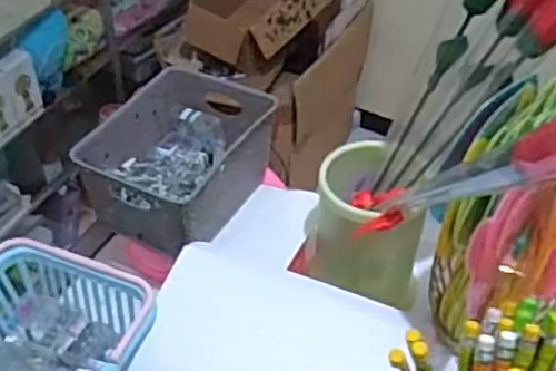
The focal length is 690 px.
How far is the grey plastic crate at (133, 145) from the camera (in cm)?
56.2
